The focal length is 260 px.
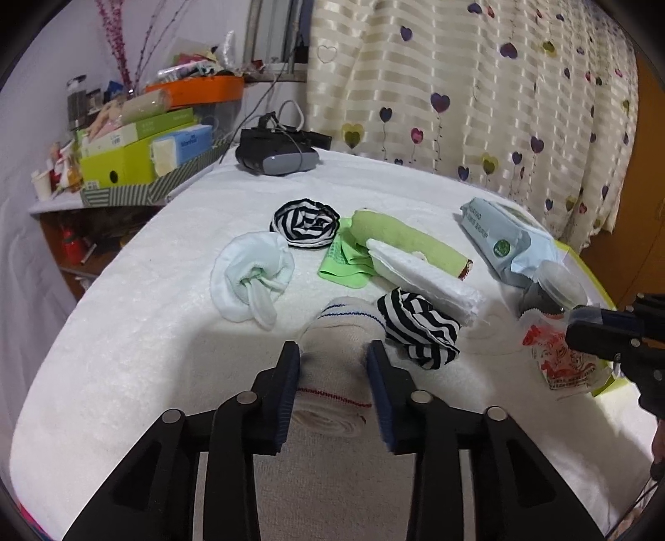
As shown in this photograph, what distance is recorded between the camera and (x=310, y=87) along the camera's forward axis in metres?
0.495

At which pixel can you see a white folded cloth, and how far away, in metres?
[424,279], 0.176 metres

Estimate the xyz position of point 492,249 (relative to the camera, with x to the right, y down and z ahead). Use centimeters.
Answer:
(20.0, -4.1, 27.2)

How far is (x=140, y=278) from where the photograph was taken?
19.0 centimetres

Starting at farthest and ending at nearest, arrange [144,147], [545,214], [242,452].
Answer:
[545,214] → [144,147] → [242,452]

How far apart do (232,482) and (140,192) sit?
42.6 cm

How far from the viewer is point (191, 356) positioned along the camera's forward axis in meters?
0.147

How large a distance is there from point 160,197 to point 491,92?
0.906 m

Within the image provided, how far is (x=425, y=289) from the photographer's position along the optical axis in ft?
0.580

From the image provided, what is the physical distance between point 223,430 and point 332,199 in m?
0.331

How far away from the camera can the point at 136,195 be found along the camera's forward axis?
306 mm

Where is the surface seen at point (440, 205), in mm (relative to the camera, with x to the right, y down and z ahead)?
(187, -132, 401)

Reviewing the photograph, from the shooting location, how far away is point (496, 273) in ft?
0.889

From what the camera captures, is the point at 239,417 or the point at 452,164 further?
the point at 452,164

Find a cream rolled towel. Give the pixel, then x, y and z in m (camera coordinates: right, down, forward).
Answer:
(339, 333), at (0.004, 0.026, 0.128)

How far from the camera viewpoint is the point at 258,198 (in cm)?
32.7

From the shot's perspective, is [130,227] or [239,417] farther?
[130,227]

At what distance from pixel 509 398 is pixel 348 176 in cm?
41.4

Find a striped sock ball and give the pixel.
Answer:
(420, 331)

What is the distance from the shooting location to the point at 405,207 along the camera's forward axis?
36.6 cm
